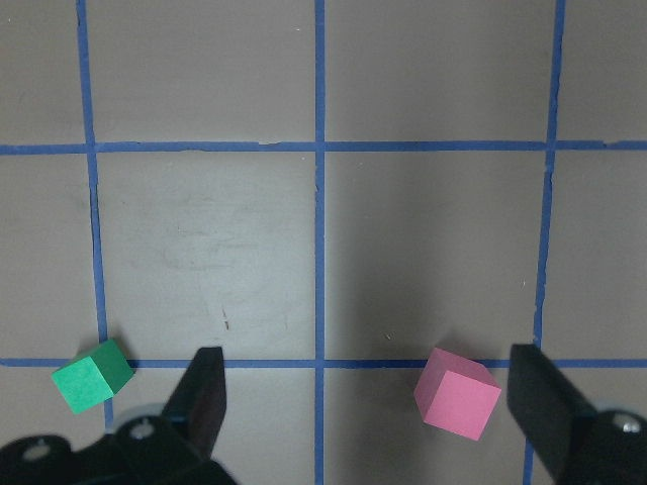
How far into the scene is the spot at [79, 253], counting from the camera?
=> 502 millimetres.
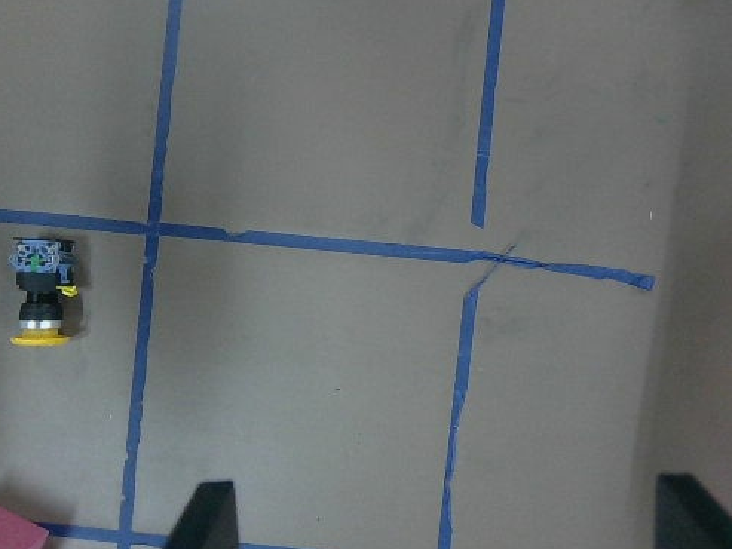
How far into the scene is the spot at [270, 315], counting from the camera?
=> 523 millimetres.
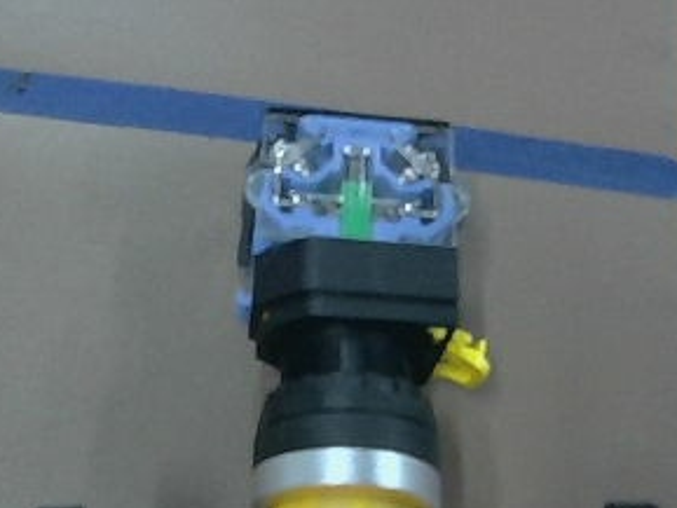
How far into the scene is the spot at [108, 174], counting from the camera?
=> 208 millimetres.
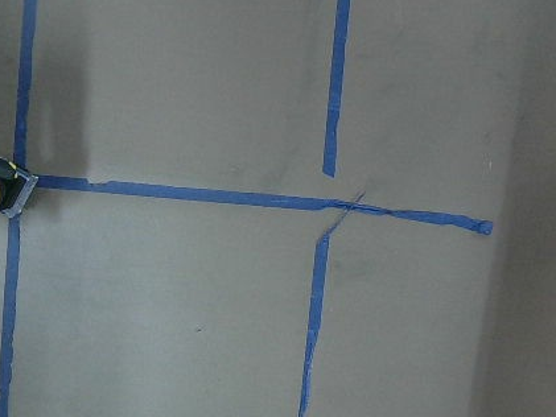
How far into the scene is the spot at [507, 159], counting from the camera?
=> 488 millimetres.
